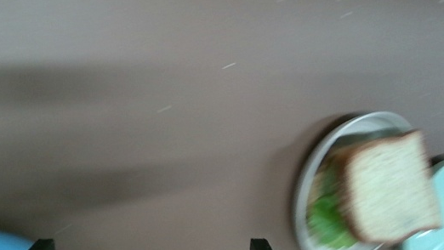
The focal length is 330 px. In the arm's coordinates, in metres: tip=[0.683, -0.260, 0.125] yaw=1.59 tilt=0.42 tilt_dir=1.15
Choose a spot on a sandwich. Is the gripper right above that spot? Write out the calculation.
Sandwich: at (389, 187)
Spot straight below the gripper: (103, 156)
Gap right in the image ≈ 0.302 m
Gap up in the image ≈ -0.070 m
Image right, in the arm's axes = (cos(yaw), sin(yaw)) = (cos(1.59), sin(1.59)) = (-0.019, 1.000)
Image up, in the arm's axes = (-sin(yaw), cos(yaw)) = (-1.000, -0.019)
Move = gap right × image right + gap up × image up = 0.302 × (-0.019, 1.000) + (-0.070) × (-1.000, -0.019) = (0.064, 0.303) m
New position = tip + move = (0.683, -0.260) + (0.064, 0.303) = (0.747, 0.043) m
Length of the move = √(0.064² + 0.303²) = 0.310 m
Lined up (within 0.02 m)? 0.310 ≥ 0.02, so no
